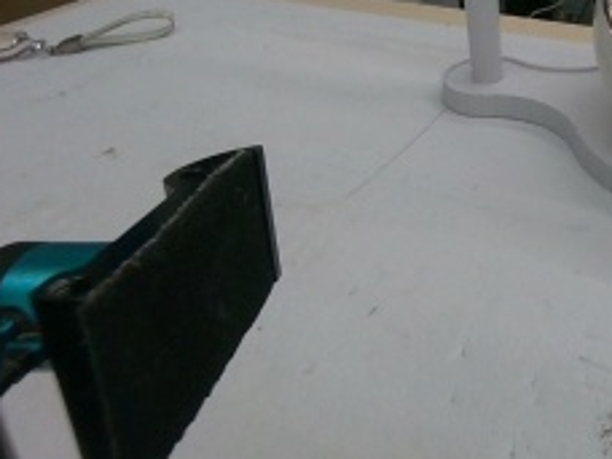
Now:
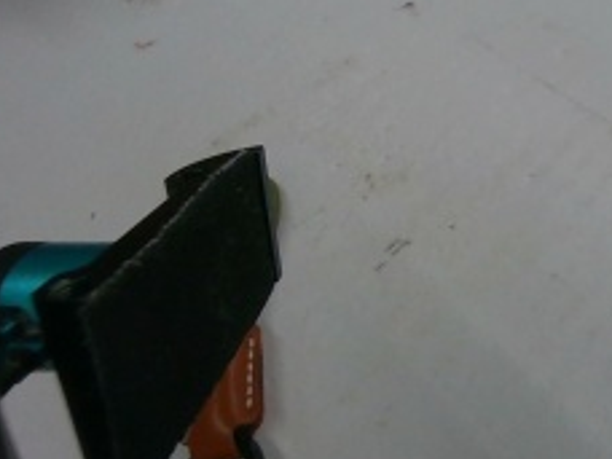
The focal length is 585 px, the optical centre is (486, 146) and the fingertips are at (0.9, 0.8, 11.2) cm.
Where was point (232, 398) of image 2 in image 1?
out of view
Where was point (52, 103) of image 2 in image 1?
out of view
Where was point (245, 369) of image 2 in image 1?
out of view
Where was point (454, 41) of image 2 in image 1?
[147, 169]
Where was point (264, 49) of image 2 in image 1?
out of view
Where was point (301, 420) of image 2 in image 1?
out of view
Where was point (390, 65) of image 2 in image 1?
[82, 198]
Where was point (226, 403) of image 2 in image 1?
out of view
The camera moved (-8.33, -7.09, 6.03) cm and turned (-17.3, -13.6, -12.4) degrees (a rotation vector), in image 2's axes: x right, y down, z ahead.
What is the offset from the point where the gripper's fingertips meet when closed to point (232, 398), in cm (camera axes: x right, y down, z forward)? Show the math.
In image 1: out of view, so can't triangulate
Depth ≈ 16.4 cm
Right of the camera ≈ -7.2 cm
Down from the camera ≈ 7.2 cm
Offset = (right, down, depth) - fingertips = (-7.2, 7.2, 16.4) - (0.9, 0.8, 11.2) = (-8.1, 6.4, 5.2) cm
Between the fingers? no
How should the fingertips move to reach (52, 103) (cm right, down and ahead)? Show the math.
In image 1: out of view, so can't triangulate
Depth ≈ 27.2 cm
Right of the camera ≈ -20.5 cm
Down from the camera ≈ -2.0 cm
Offset = (right, down, depth) - fingertips = (-20.5, -2.0, 27.2) - (0.9, 0.8, 11.2) = (-21.4, -2.8, 16.0) cm
Between the fingers? no
